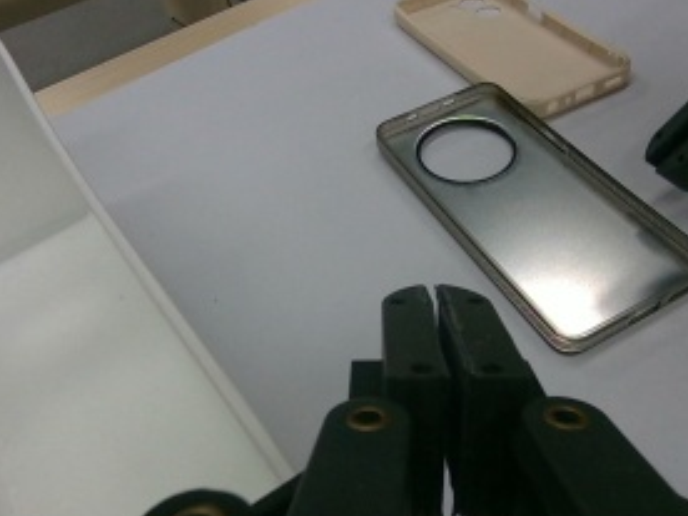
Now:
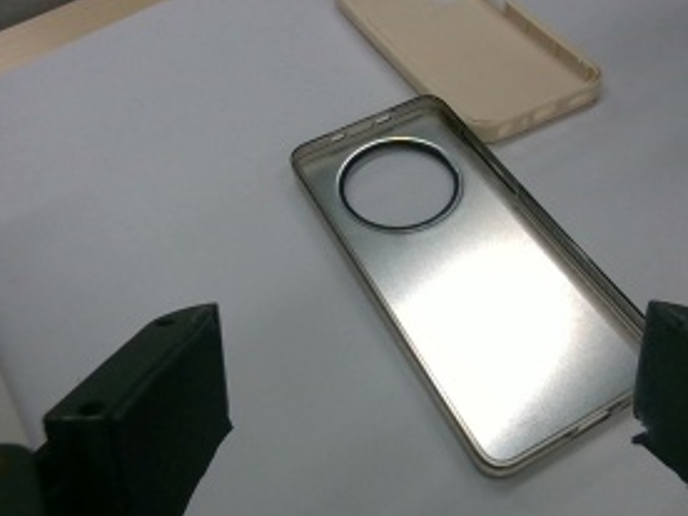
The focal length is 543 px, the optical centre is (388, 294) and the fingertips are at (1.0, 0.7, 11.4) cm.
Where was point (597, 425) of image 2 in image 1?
[650, 313]
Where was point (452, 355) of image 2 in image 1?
[525, 268]
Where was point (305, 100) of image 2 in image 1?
[380, 93]
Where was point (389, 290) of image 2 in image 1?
[469, 225]
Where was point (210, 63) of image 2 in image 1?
[296, 70]
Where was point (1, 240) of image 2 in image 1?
[138, 206]
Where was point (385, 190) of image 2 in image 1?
[454, 157]
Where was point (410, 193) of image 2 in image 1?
[475, 158]
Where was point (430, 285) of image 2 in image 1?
[501, 221]
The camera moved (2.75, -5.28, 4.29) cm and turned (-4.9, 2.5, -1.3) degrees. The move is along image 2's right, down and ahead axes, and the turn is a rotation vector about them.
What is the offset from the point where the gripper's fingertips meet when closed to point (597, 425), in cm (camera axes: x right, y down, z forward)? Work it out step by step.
Same point in image 1: (650, 313)
Lens distortion: small
With the camera's turn undone = (650, 313) rotated by (4.9, -2.5, 1.3) degrees = (621, 272)
Shift in y = 272 − 425 = -153 px
Pixels from centre = 272 − 294 = -22 px
Depth = (focal length × move down − pixels from centre × move ahead) / shift = (543 × (-5.28) − (-22) × 4.29) / (-153) = (-2867.04 − (-94.38)) / (-153) = -2772.66 / (-153) = 18.1 cm
Right of the camera = (x − centre x) × depth / focal length = (597 − 388) × 18.1 / 543 = 7.0 cm
Down from the camera = (y − centre y) × depth / focal length = (425 − 294) × 18.1 / 543 = 4.4 cm
From the fingertips = (right, down, depth) − fingertips = (7.0, 4.4, 18.1) − (1.0, 0.7, 11.4) = (6.0, 3.7, 6.7) cm
If I closed now, would that point be between the fingertips? no
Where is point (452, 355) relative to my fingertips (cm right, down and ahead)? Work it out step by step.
Same point in image 1: (525, 268)
Lens distortion: small
With the camera's turn undone = (525, 268) rotated by (4.9, -2.5, 1.3) degrees = (502, 224)
Shift in y = 224 − 355 = -131 px
Pixels from centre = 224 − 294 = -70 px
Depth = (focal length × move down − pixels from centre × move ahead) / shift = (543 × (-5.28) − (-70) × 4.29) / (-131) = (-2867.04 − (-300.3)) / (-131) = -2566.74 / (-131) = 19.6 cm
Right of the camera = (x − centre x) × depth / focal length = (452 − 388) × 19.6 / 543 = 2.3 cm
Down from the camera = (y − centre y) × depth / focal length = (355 − 294) × 19.6 / 543 = 2.2 cm
From the fingertips = (right, down, depth) − fingertips = (2.3, 2.2, 19.6) − (1.0, 0.7, 11.4) = (1.3, 1.5, 8.2) cm
If I closed now, would that point be between the fingertips? no
